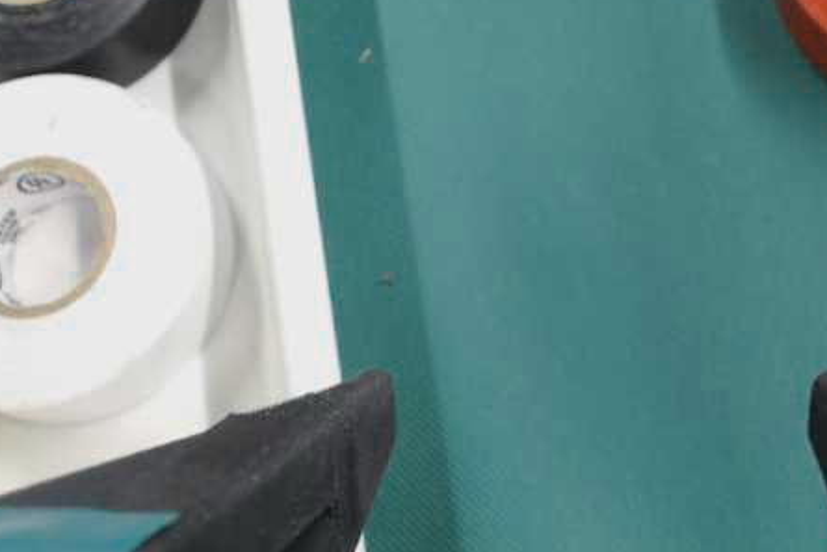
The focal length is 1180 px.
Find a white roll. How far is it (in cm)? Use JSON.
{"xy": [108, 222], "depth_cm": 25.4}
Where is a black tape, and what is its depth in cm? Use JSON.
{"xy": [125, 15], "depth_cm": 26.9}
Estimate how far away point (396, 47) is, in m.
0.280
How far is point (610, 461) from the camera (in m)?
0.253
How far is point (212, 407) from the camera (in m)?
0.263
